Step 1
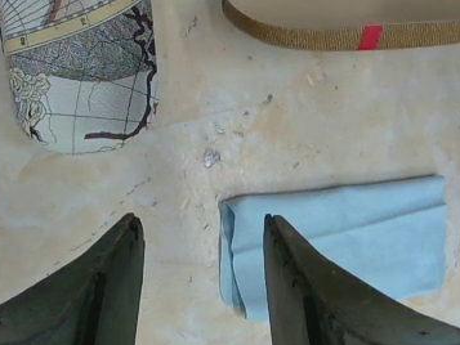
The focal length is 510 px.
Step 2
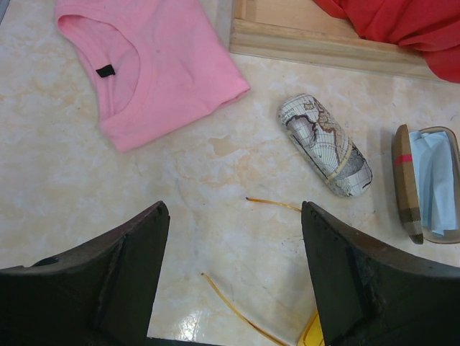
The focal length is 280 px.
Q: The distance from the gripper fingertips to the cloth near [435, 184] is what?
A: 35.3 cm.
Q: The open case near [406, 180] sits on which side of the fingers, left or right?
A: Right.
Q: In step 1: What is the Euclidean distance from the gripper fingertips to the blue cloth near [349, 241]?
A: 15.2 cm.
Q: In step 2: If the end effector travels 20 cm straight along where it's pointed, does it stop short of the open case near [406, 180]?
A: Nope.
